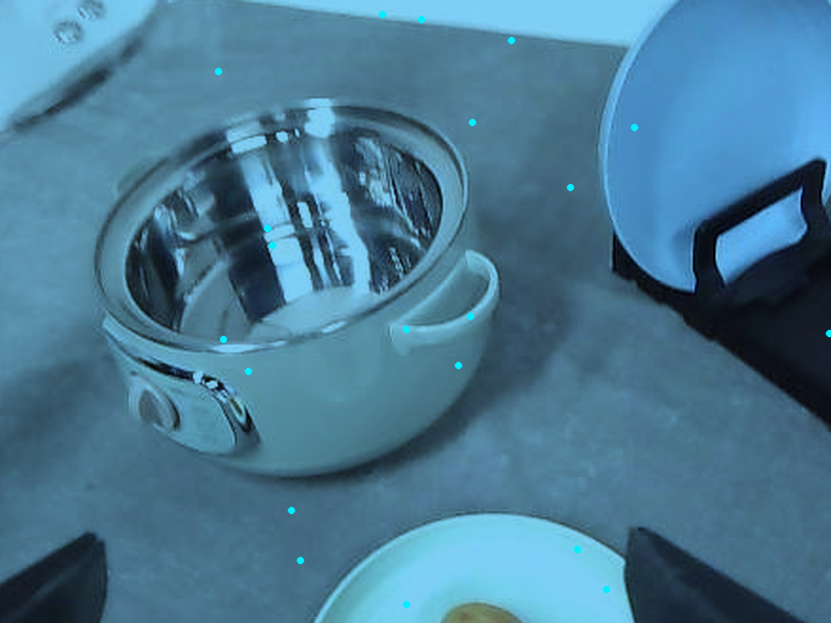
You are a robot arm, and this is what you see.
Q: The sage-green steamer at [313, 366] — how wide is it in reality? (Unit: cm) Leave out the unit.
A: 21.6
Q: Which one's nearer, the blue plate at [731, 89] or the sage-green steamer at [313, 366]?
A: sage-green steamer
